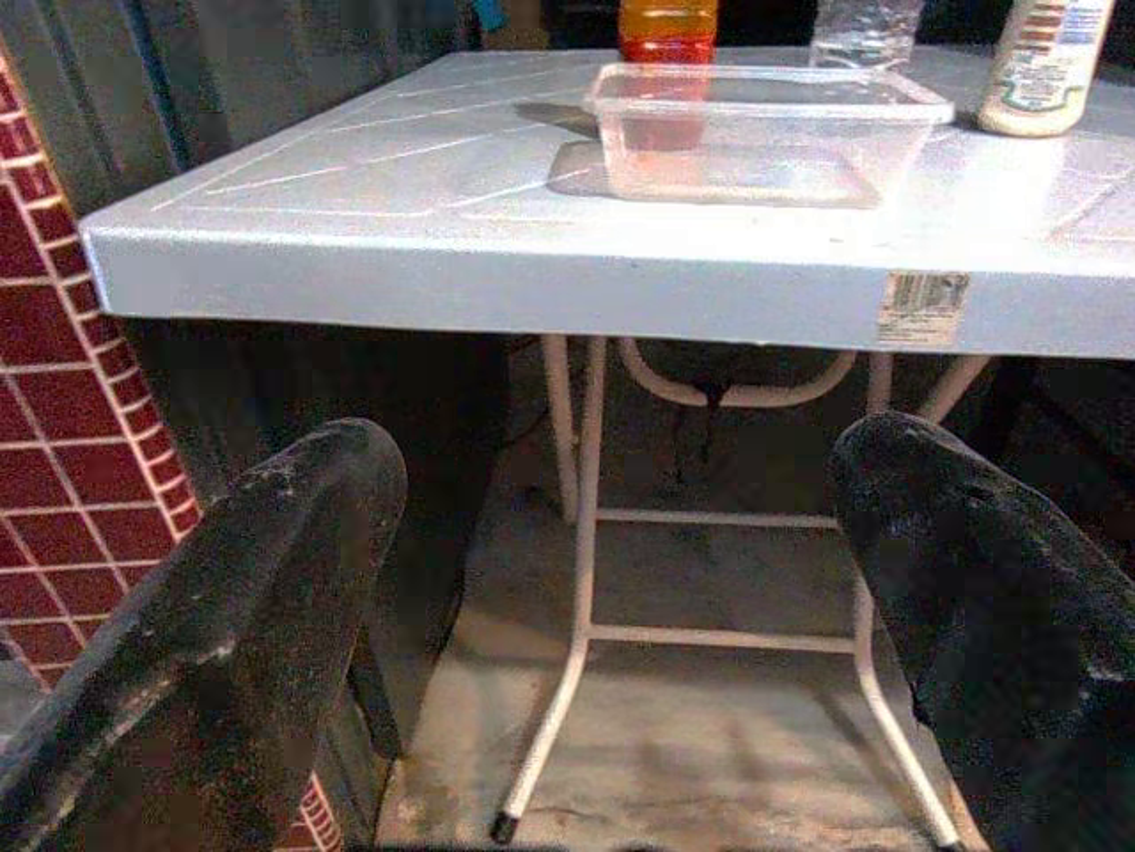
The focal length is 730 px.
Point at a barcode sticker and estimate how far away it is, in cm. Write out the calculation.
Pixel: (924, 302)
Opposite edges: (882, 307), (962, 310)
Apparent size = sqrt((962 - 882)^2 + (310 - 307)^2) = 80 px
Physical size: about 3.1 cm
Depth = focal length * physical size / apparent size = 730 * 3.1 / 80 = 28.3 cm
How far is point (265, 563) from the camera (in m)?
0.065
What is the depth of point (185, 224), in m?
0.321
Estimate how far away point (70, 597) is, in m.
0.465
